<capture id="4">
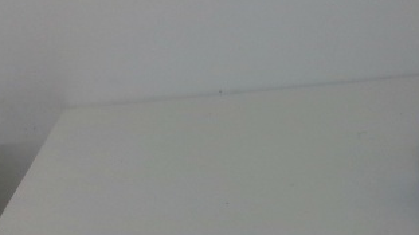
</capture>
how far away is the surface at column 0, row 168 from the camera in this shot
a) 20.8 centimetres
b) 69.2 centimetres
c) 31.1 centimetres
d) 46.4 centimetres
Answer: b
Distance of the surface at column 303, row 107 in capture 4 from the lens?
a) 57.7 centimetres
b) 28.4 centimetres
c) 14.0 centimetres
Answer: a
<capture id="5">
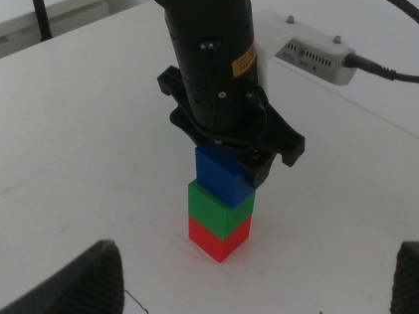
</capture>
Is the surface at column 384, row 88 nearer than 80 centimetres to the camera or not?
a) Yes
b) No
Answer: a
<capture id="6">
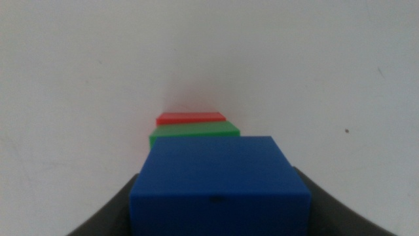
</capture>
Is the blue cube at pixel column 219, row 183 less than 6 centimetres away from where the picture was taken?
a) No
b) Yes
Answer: a
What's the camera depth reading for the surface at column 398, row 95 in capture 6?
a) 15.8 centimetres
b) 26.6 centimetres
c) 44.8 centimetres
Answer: b
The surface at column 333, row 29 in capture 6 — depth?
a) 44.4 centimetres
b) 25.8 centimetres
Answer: b
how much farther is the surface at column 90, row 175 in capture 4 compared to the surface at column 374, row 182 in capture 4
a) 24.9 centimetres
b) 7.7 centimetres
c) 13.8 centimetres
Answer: b
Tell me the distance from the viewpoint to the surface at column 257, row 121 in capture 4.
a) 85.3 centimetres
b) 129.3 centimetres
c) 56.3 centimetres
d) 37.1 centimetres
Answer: c
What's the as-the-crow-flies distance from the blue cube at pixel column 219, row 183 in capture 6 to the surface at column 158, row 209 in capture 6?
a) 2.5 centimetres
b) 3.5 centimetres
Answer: a
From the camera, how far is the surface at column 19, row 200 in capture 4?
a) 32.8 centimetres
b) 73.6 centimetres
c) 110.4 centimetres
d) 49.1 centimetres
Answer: d
